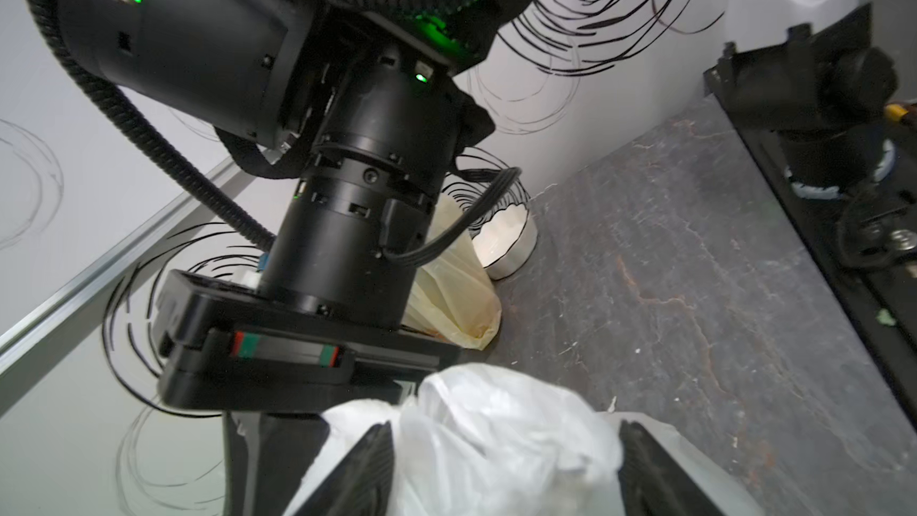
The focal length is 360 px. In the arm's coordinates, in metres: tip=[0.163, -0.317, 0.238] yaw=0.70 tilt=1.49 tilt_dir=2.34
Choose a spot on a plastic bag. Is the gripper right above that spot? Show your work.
Plastic bag: at (452, 309)
Going straight down, the gripper lands at: (504, 436)
Gap right in the picture ≈ -0.204 m
Gap up in the picture ≈ 0.292 m
Picture right, in the arm's axes = (cos(yaw), sin(yaw)) = (cos(0.70), sin(0.70)) = (0.765, 0.644)
Picture up, in the arm's axes = (-sin(yaw), cos(yaw)) = (-0.644, 0.765)
Move = gap right × picture right + gap up × picture up = -0.204 × (0.765, 0.644) + 0.292 × (-0.644, 0.765) = (-0.344, 0.092) m
Target = tip + move = (0.163, -0.317) + (-0.344, 0.092) = (-0.181, -0.225) m
Distance to move = √((-0.344)² + 0.092²) = 0.356 m
Lined up (within 0.02 m)? 0.356 ≥ 0.02, so no
